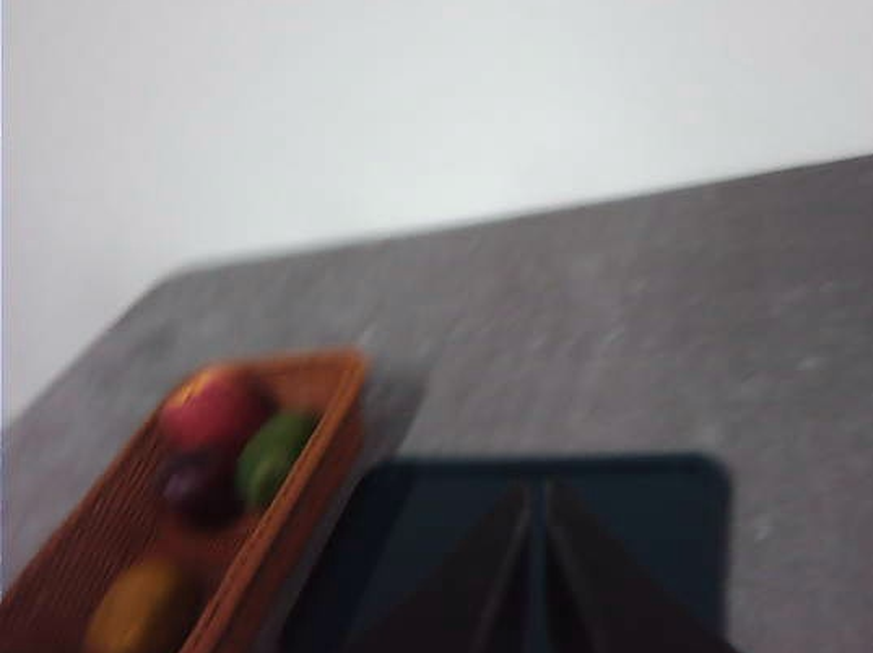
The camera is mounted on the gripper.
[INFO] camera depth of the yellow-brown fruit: 51.8cm.
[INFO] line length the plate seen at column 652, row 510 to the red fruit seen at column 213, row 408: 34.7cm.
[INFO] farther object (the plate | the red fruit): The red fruit.
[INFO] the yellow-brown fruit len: 6.9cm.
